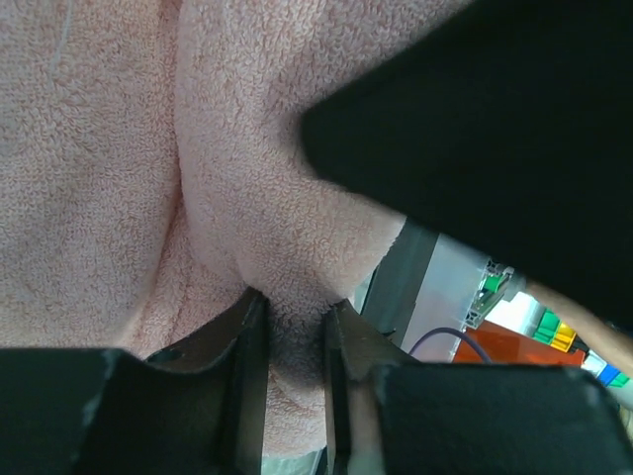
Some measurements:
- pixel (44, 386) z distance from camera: 32 millimeters
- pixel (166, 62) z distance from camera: 114 millimeters
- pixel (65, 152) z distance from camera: 109 millimeters
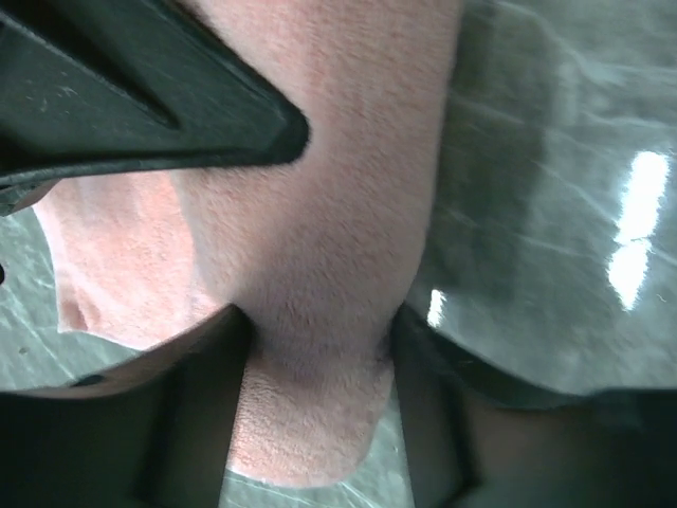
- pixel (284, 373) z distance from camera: 133 millimeters
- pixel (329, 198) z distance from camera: 114 millimeters
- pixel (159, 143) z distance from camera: 109 millimeters
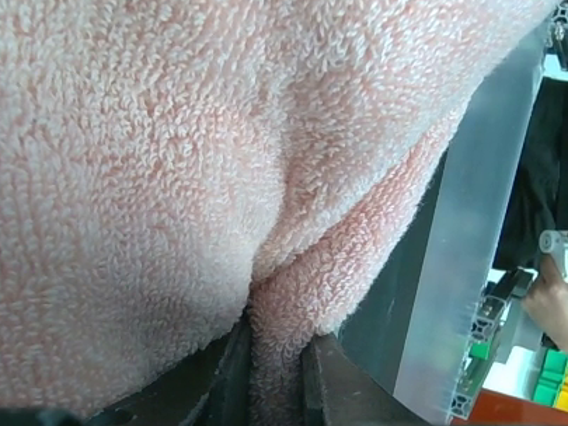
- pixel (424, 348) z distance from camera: 468 millimeters
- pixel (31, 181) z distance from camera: 85 millimeters
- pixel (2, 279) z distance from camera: 89 millimeters
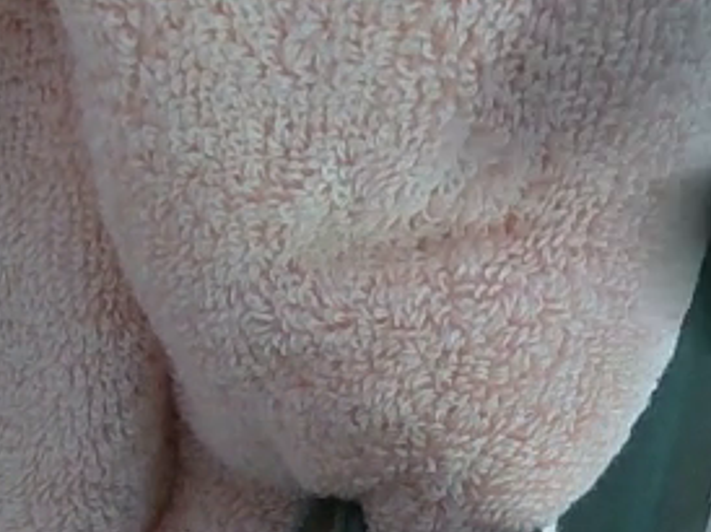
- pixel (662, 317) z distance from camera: 113 millimeters
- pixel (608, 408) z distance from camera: 112 millimeters
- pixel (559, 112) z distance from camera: 104 millimeters
